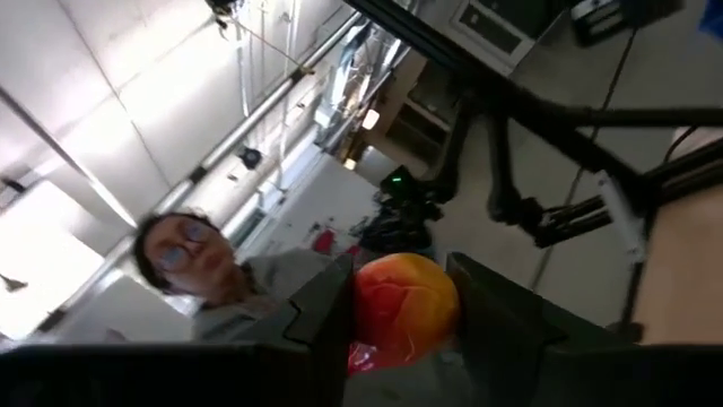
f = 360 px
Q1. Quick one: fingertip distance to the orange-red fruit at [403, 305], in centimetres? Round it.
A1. 3

